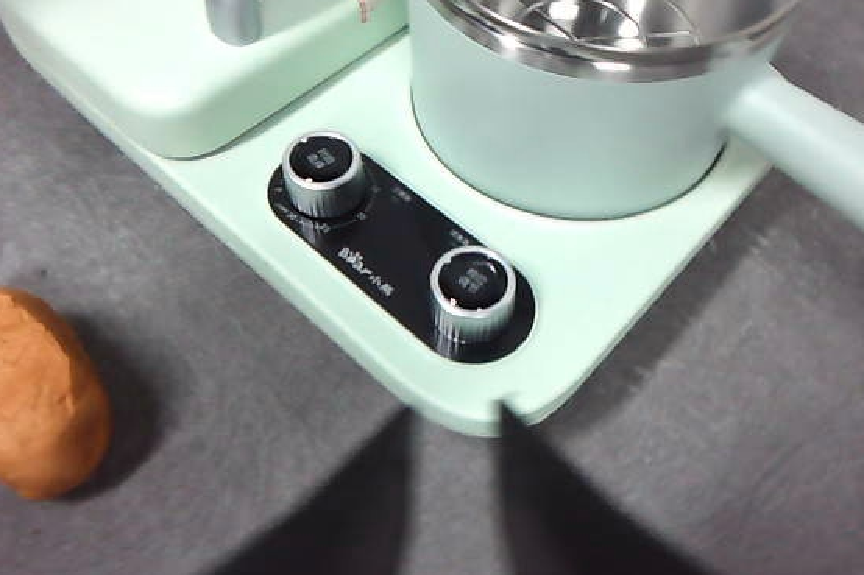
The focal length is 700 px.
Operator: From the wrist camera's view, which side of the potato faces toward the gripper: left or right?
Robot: Right.
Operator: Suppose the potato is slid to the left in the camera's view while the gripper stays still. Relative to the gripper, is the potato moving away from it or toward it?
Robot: Away from it.
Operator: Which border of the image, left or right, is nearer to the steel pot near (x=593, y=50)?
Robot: Right.
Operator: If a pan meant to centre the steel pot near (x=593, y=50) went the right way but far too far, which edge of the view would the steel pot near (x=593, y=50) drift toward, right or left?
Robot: Left.
